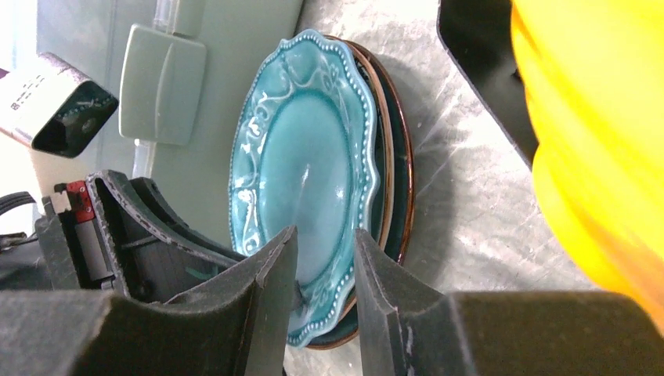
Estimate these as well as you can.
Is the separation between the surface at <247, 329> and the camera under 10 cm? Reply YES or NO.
YES
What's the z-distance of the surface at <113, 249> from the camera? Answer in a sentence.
The distance from the camera to the surface at <113, 249> comes out to 15.7 cm.
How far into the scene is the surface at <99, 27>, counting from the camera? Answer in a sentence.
The estimated depth of the surface at <99, 27> from the camera is 25.0 cm.
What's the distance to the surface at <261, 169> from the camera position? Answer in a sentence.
The camera is separated from the surface at <261, 169> by 29.4 cm.
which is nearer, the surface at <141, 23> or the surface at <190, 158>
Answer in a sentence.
In the depth comparison of the surface at <141, 23> and the surface at <190, 158>, the closer one is the surface at <141, 23>.
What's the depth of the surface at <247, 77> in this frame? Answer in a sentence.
As far as I can tell, the surface at <247, 77> is 31.1 cm from the camera.
